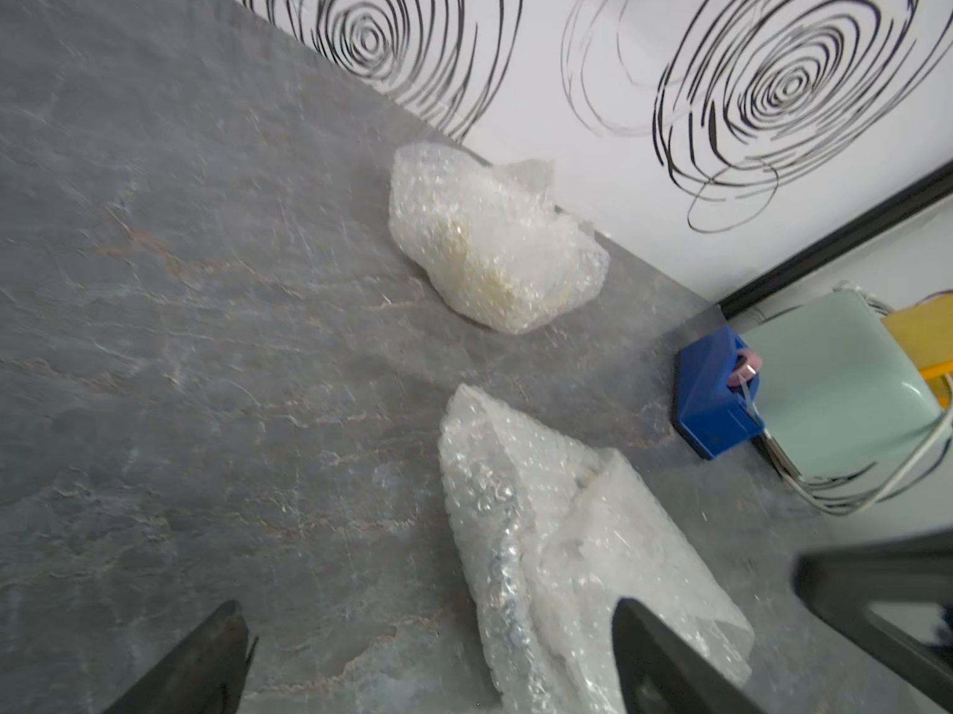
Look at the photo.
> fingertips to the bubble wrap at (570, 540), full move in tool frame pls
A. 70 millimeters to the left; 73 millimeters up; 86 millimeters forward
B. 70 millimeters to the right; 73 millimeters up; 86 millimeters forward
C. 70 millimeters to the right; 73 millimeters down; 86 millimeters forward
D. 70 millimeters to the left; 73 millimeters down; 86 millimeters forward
C. 70 millimeters to the right; 73 millimeters down; 86 millimeters forward
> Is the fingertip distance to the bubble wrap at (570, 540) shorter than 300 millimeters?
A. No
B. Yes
B. Yes
